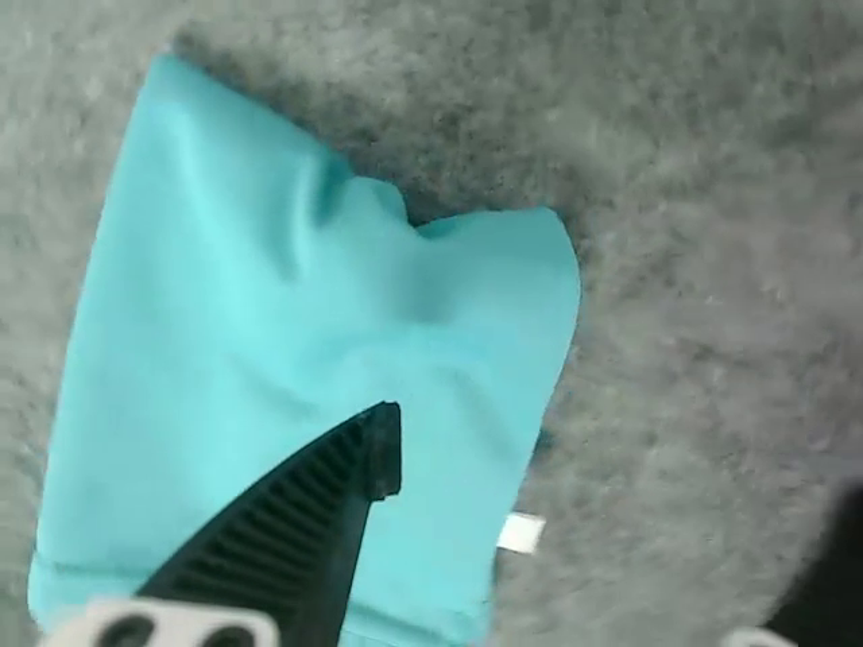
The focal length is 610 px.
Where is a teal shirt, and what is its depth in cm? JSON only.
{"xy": [297, 337], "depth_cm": 17.8}
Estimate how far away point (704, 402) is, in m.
0.191
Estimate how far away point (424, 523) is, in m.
0.198
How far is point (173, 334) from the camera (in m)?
0.181
